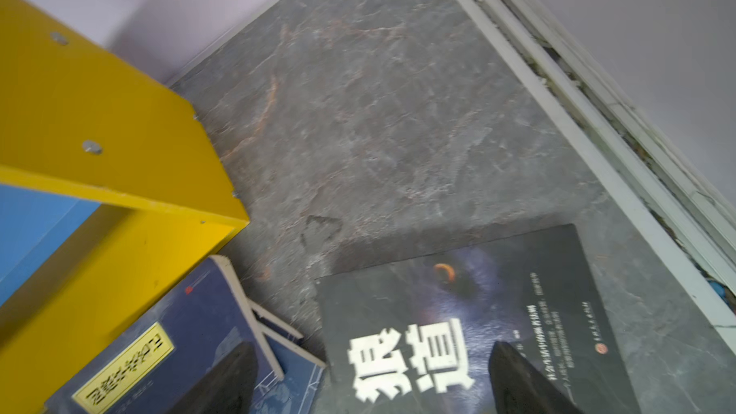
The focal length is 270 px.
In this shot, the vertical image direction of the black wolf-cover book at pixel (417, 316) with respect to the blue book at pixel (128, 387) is up.
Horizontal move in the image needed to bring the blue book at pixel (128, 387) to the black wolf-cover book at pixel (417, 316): right.
